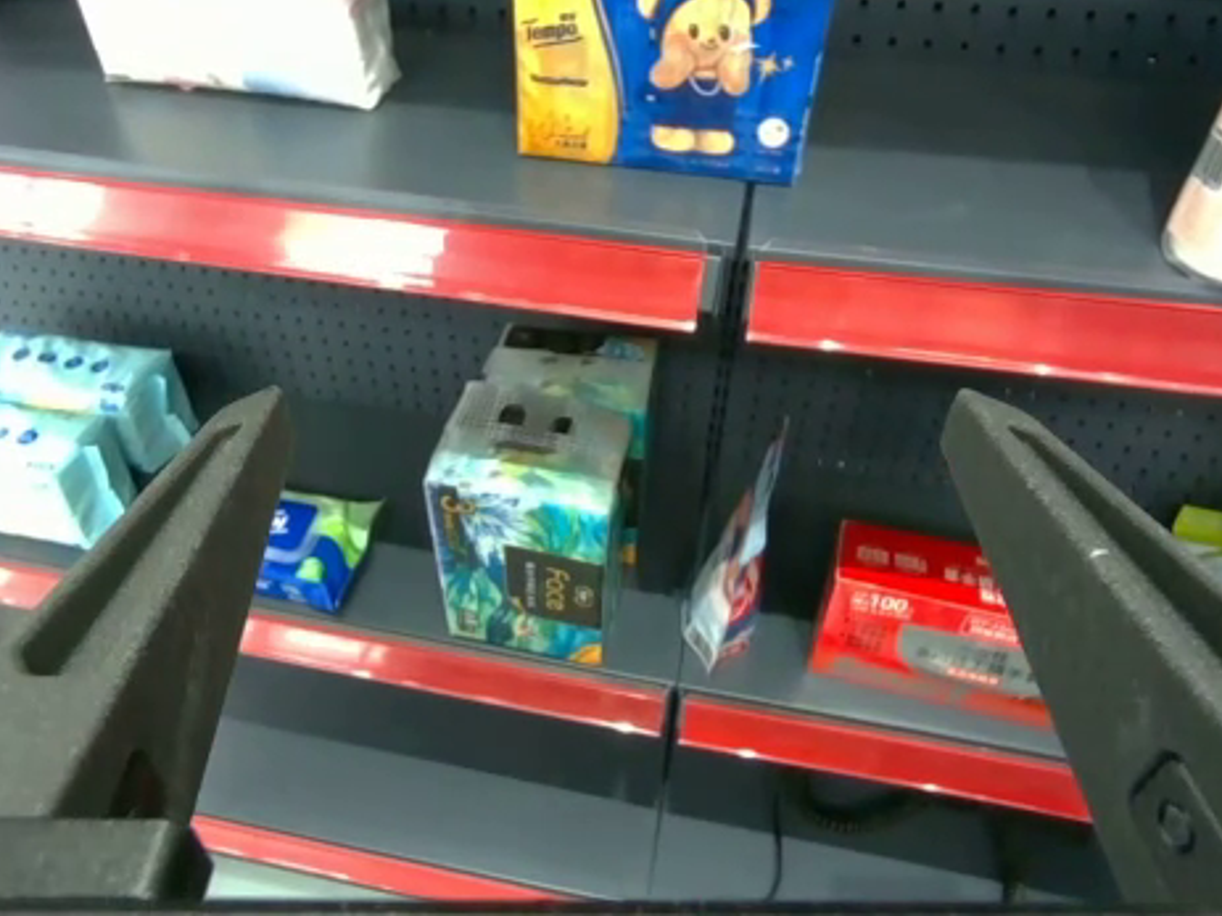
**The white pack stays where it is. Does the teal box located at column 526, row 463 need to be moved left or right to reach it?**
left

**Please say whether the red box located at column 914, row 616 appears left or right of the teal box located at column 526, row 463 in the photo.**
right

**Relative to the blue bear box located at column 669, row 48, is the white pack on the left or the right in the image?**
left

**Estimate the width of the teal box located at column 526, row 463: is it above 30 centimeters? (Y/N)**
N

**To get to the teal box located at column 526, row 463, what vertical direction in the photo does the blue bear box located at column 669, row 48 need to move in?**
down

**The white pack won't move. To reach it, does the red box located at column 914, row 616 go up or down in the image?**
up

